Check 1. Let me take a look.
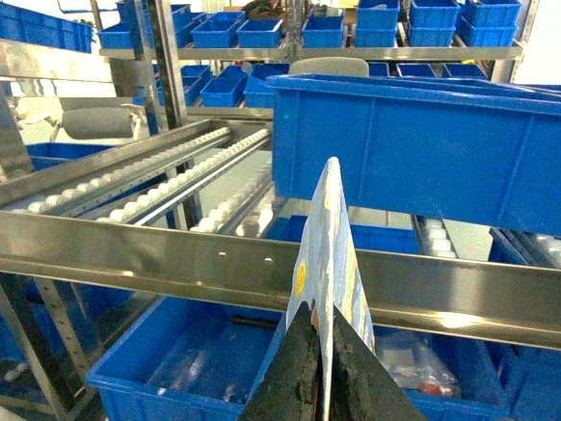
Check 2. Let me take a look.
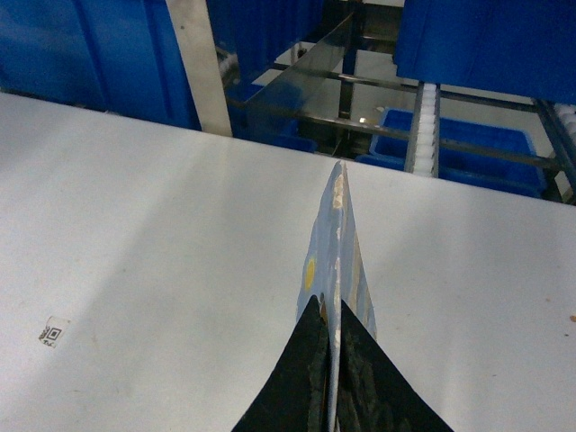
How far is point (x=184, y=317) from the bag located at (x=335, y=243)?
19.5 cm.
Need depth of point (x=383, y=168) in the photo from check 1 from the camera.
54.4 cm.
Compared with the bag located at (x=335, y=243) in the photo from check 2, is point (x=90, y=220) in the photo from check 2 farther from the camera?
Yes.
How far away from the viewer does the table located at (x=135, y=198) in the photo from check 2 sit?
33.9 cm.
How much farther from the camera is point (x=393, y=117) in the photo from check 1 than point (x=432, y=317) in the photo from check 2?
25.4 cm.
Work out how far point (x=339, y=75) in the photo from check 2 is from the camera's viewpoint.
83.0 cm.
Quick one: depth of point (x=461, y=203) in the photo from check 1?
53.8 cm.
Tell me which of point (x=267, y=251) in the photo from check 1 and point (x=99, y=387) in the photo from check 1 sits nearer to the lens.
Point (x=267, y=251) in the photo from check 1.
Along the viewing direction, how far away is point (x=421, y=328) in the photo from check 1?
45.5 cm.
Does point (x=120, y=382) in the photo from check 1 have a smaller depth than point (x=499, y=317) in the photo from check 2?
No.
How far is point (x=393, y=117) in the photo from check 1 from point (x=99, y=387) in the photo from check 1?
76.2 cm.
